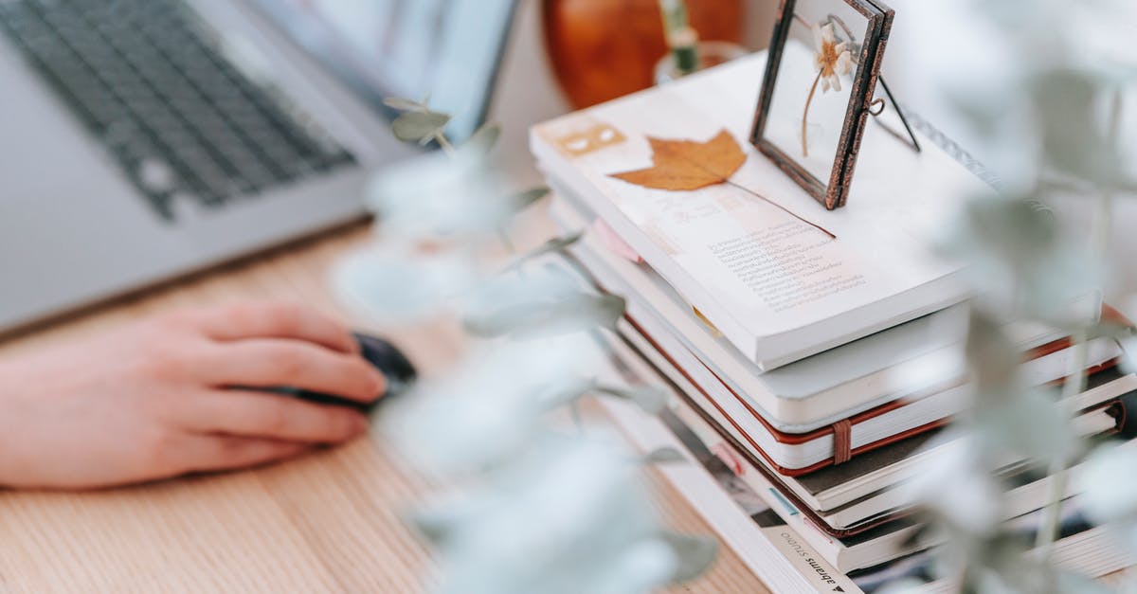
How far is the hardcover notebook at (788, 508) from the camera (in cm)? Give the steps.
Edges: (613, 351), (1115, 428)
Real size ≈ 26.3 cm
Size in pixels = sqrt((1115 - 613)^2 + (428 - 351)^2) = 508 px
Focal length ≈ 2180 px
Distance = focal length * real size / size in pixels = 2180 * 26.3 / 508 = 112.9 cm
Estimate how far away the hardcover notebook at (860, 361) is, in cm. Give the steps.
Edges: (552, 200), (1065, 344)
Real size ≈ 26.2 cm
Size in pixels = sqrt((1065 - 552)^2 + (344 - 200)^2) = 533 px
Distance = focal length * real size / size in pixels = 2180 * 26.2 / 533 = 107.2 cm
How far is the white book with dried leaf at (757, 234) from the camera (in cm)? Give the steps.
Edges: (533, 128), (959, 297)
Real size ≈ 23.3 cm
Size in pixels = sqrt((959 - 533)^2 + (297 - 128)^2) = 458 px
Distance = focal length * real size / size in pixels = 2180 * 23.3 / 458 = 110.9 cm
